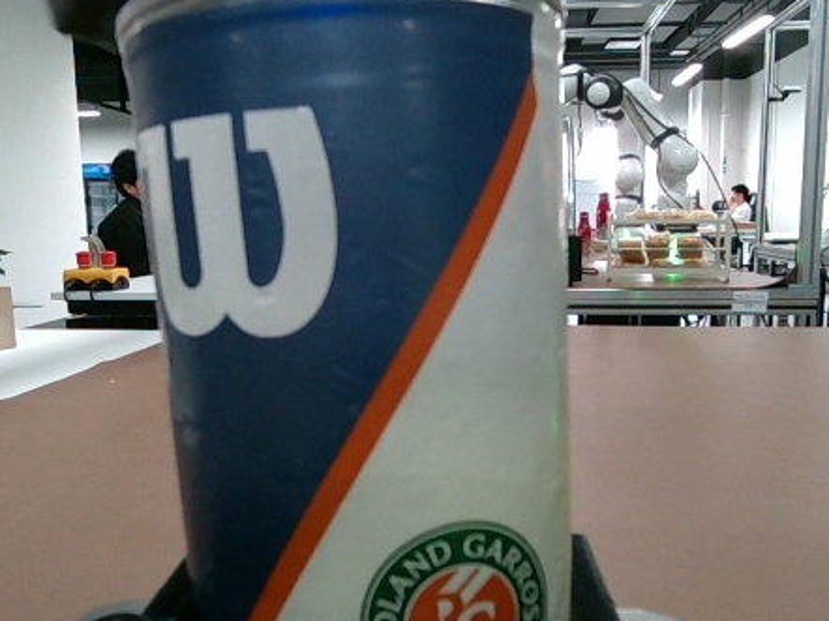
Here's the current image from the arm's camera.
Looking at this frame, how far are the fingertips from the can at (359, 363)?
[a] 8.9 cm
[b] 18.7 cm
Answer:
a
